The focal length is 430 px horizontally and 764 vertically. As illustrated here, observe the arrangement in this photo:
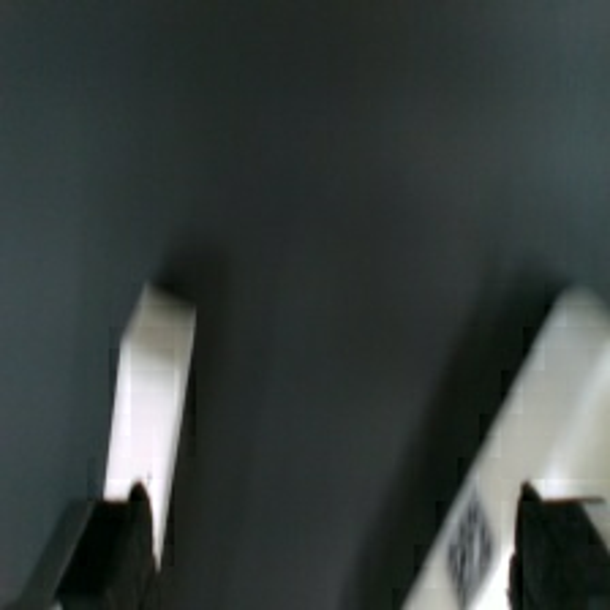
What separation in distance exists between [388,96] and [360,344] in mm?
59

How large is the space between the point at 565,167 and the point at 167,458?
0.169 m

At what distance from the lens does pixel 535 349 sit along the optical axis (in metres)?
0.188

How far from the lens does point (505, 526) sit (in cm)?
17.6

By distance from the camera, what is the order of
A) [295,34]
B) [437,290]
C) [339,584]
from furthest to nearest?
[339,584] > [437,290] > [295,34]

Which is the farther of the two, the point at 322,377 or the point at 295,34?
the point at 322,377

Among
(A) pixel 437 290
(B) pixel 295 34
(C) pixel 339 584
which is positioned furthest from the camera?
(C) pixel 339 584

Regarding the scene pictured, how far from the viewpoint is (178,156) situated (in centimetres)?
16.6

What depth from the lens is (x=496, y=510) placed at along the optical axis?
0.181 metres

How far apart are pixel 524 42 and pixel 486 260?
49 millimetres

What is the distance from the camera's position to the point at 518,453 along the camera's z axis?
18.0 centimetres

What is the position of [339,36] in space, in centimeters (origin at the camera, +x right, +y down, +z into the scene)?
(1.1, -5.6, 16.1)

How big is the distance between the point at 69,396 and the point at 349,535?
12.8cm

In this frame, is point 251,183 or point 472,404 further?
point 472,404

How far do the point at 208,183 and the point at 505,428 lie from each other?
140mm

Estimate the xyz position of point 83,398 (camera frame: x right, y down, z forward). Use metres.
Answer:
(-0.095, 0.023, 0.182)

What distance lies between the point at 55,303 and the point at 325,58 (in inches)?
4.75

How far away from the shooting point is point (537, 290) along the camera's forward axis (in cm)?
18.6

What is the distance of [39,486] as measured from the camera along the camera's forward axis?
0.616 feet

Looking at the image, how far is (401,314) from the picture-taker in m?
0.184

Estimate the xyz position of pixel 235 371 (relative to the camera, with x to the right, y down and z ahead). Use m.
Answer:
(-0.032, 0.017, 0.185)

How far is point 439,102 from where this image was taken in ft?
0.551

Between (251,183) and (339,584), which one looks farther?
(339,584)
